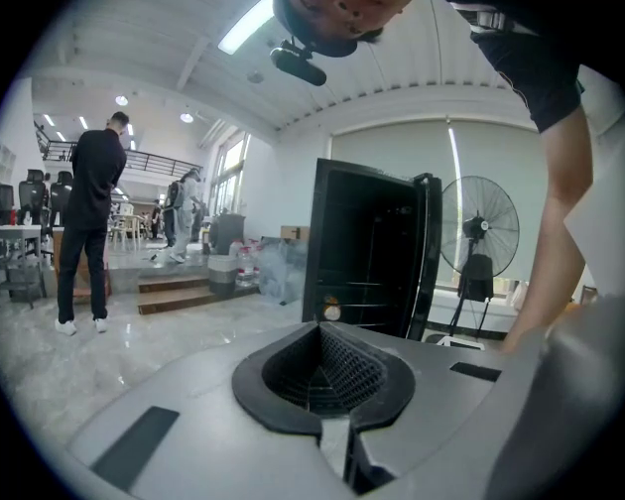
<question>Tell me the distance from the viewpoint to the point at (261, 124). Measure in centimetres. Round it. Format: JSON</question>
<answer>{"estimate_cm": 217}</answer>
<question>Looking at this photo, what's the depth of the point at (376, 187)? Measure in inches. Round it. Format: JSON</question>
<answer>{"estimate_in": 19}</answer>
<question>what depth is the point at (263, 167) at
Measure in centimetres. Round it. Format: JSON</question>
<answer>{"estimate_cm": 274}</answer>
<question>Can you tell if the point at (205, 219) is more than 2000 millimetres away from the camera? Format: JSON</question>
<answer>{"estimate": true}</answer>
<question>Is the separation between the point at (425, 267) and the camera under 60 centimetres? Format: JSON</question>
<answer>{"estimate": true}</answer>
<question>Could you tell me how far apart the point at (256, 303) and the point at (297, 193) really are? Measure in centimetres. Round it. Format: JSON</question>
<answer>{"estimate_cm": 171}</answer>
